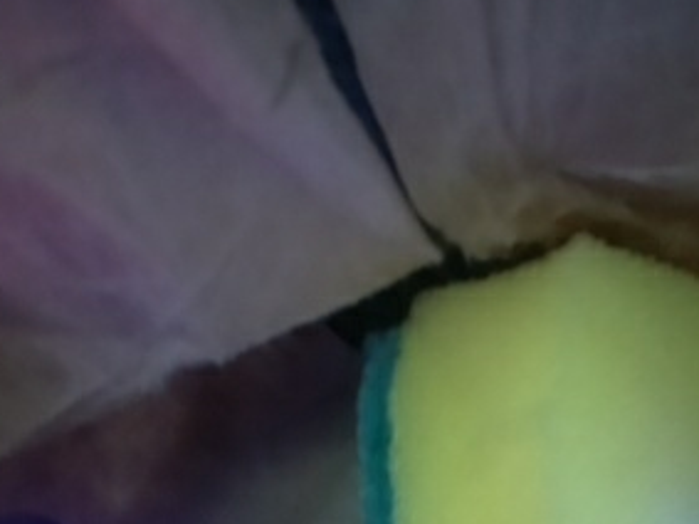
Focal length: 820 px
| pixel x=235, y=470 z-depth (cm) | 10.9 |
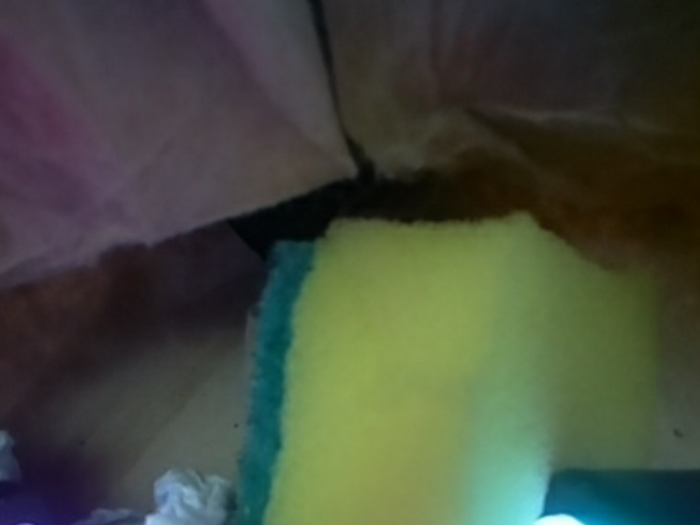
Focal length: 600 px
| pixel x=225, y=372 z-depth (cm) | 9.7 |
